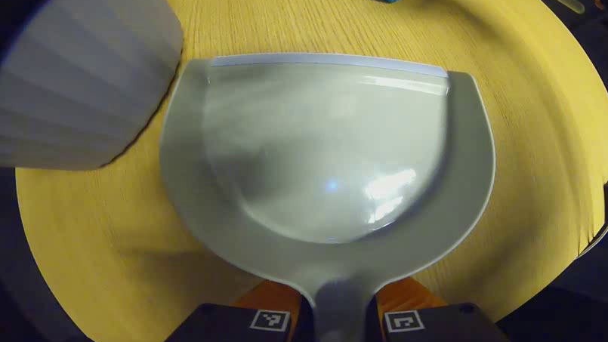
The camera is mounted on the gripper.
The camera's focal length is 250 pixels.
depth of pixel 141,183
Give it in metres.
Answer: 0.178 m.
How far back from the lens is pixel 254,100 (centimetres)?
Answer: 16.5 cm.
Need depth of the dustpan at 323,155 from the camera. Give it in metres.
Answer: 0.160 m.
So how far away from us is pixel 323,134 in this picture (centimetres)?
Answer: 16.1 cm.
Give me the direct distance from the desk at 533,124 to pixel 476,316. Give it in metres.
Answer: 0.245 m.
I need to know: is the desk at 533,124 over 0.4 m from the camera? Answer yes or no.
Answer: No.
